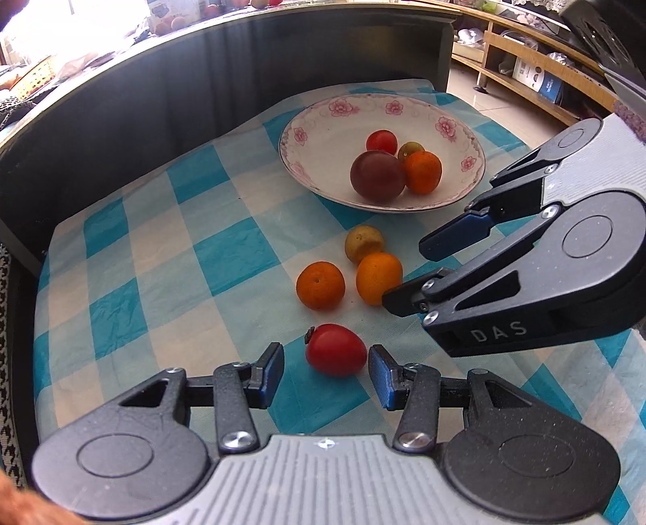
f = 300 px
[request] Checking: how far is pixel [135, 341] from my camera right now?
[reply] 7 inches from the camera.
[request] does the camera sit more than 4 inches from pixel [361, 175]
[reply] yes
[request] Would you say pixel [292, 83] or pixel [166, 265] is farther from the camera?
[reply] That would be pixel [292, 83].
[request] How far away from the viewer does pixel [455, 341] sit?
[reply] About 4 inches.
[request] i need the depth for pixel [502, 154]
[reply] The depth is 11 inches.
[request] how far is it pixel [436, 158] to pixel [455, 341]
[reply] Around 7 inches.
